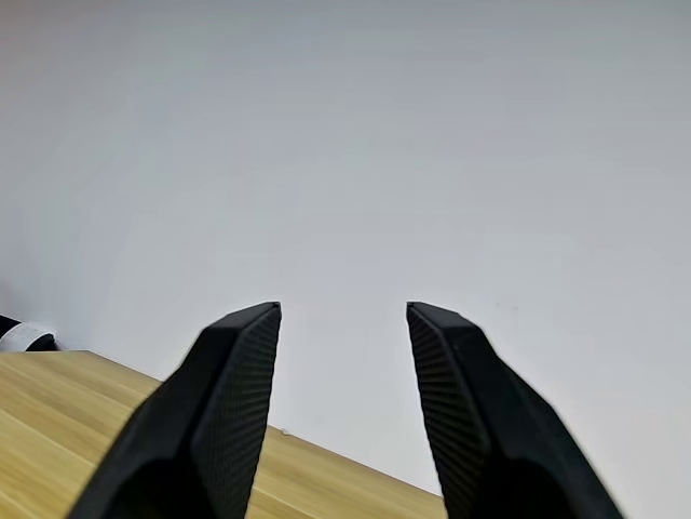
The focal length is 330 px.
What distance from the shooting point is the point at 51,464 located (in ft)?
1.57

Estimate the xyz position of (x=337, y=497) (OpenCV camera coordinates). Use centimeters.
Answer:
(-1.3, 39.3, 59.1)

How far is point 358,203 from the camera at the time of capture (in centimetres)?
73.5

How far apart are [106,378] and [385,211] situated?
79.5 centimetres

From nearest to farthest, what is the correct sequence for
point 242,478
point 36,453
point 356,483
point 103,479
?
point 103,479
point 242,478
point 36,453
point 356,483

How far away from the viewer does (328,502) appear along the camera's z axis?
571 millimetres

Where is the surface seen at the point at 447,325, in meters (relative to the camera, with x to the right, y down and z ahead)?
(0.023, 0.011, 0.074)

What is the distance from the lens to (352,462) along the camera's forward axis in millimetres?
728

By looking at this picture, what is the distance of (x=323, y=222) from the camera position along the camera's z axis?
2.485 feet

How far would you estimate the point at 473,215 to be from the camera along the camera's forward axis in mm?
667

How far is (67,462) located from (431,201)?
0.78 m

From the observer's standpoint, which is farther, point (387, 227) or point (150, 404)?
point (387, 227)

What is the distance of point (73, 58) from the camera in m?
0.97

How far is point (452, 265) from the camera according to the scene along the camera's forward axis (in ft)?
2.21

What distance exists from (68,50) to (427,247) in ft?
4.03

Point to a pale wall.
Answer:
(432,130)

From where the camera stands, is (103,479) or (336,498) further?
(336,498)

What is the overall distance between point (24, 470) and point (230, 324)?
24.54 inches
